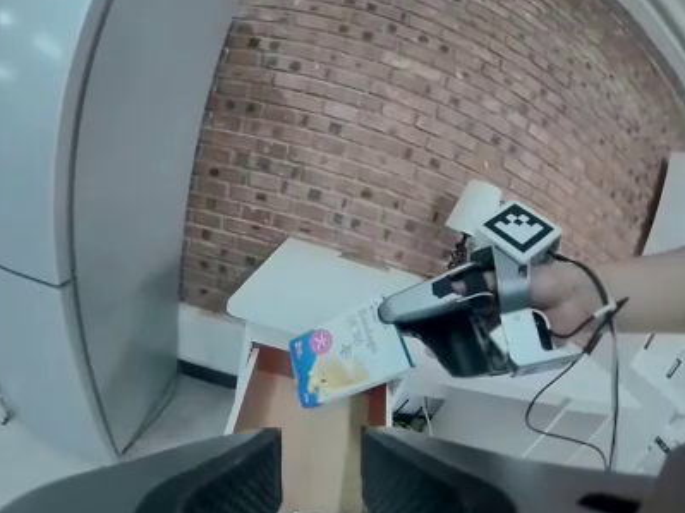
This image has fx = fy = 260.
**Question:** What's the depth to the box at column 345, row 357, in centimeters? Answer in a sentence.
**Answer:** The z-distance from the camera to the box at column 345, row 357 is 26.6 centimeters.

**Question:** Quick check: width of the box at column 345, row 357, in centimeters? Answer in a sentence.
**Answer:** The true width of the box at column 345, row 357 is 8.3 centimeters.

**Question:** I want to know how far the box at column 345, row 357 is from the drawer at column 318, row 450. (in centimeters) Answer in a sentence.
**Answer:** The actual distance between the box at column 345, row 357 and the drawer at column 318, row 450 is close to 33.9 centimeters.

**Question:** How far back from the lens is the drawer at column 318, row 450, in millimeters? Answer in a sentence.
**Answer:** The drawer at column 318, row 450 has a depth from the camera of 487 millimeters.

